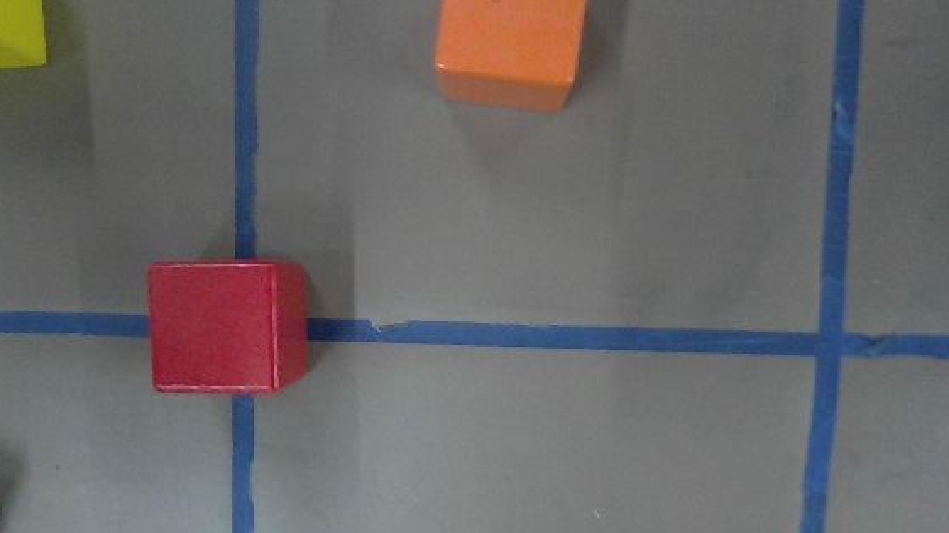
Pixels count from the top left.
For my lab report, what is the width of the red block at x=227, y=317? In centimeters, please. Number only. 6.0
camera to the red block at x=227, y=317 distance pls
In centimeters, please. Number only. 29.1
